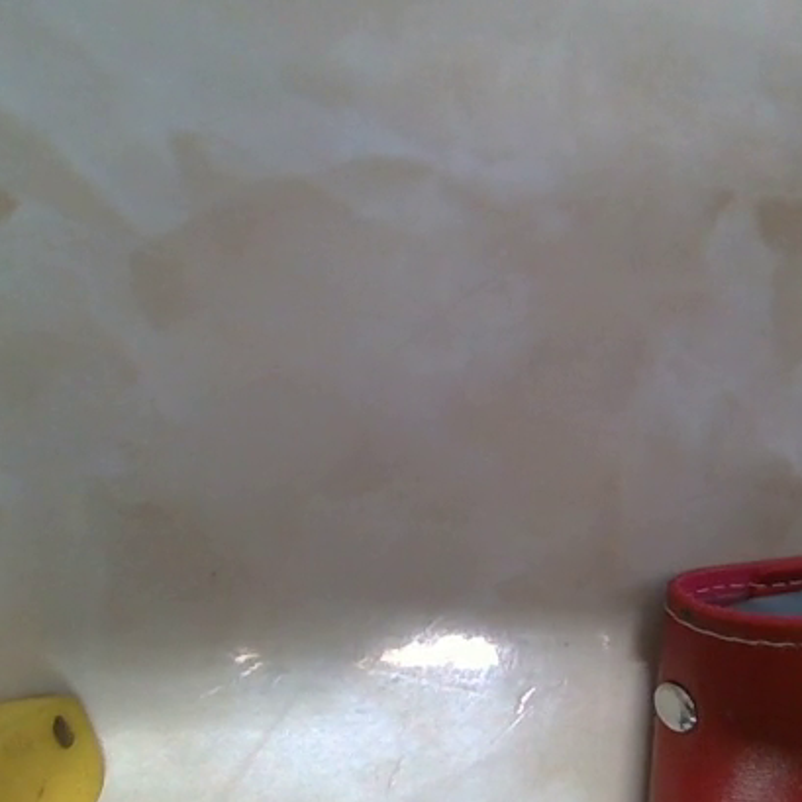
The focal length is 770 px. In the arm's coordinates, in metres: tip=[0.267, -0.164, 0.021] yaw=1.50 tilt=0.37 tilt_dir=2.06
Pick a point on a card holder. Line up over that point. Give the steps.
Card holder: at (781, 742)
Going straight down, the gripper lands at: (434, 687)
Gap right in the picture ≈ 0.039 m
Gap up in the picture ≈ -0.003 m
Picture right, in the arm's axes = (cos(yaw), sin(yaw)) = (cos(1.50), sin(1.50)) = (0.071, 0.997)
Picture up, in the arm's axes = (-sin(yaw), cos(yaw)) = (-0.997, 0.071)
Move = gap right * picture right + gap up * picture up = 0.039 * (0.071, 0.997) + (-0.003) * (-0.997, 0.071) = (0.006, 0.039) m
New position = tip + move = (0.267, -0.164) + (0.006, 0.039) = (0.273, -0.125) m
Distance to move = sqrt(0.006^2 + 0.039^2) = 0.039 m
Lined up to begin with (within 0.02 m)? 0.039 >= 0.02, so no
